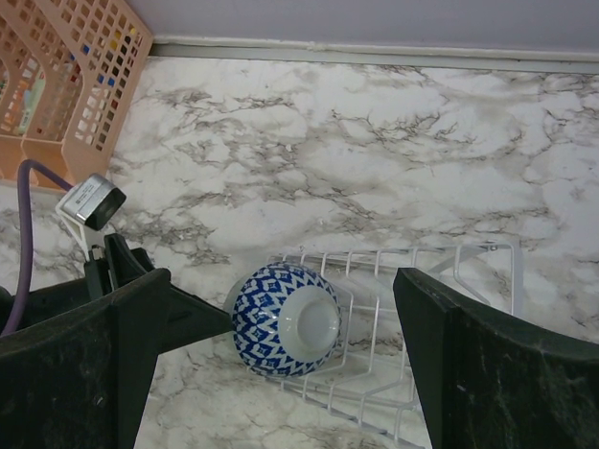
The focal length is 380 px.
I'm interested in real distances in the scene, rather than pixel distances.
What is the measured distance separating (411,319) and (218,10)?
23.66 inches

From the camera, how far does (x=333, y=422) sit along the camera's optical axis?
17.42 inches

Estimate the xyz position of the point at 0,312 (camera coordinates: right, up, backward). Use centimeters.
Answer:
(-21.3, -6.3, -26.6)

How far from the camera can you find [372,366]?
0.45m

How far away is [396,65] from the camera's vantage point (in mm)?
543

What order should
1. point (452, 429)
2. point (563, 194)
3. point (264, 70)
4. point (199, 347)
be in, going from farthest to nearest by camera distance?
point (264, 70)
point (199, 347)
point (563, 194)
point (452, 429)

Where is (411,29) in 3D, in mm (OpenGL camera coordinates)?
(154, 269, -517)

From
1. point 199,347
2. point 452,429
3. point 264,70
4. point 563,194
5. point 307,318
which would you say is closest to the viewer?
point 452,429

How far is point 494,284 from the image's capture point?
17.19 inches

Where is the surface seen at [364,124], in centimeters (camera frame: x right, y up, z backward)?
(9.1, 14.1, -53.1)

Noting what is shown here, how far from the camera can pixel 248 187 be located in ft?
1.81

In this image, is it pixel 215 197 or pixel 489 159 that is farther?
pixel 215 197

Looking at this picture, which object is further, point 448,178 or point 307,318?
point 448,178

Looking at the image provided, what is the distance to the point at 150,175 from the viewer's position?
1.974 feet

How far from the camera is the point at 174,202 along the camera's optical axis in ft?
1.89

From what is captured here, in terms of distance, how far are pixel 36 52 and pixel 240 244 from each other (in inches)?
16.60

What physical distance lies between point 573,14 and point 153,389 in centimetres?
70.3

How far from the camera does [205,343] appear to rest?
507 millimetres

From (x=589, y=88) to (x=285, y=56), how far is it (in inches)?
16.47

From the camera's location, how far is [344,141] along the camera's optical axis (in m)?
0.53

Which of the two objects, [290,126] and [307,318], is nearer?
[307,318]

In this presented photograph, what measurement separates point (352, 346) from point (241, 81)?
436 millimetres

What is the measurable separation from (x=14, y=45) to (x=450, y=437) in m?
0.80
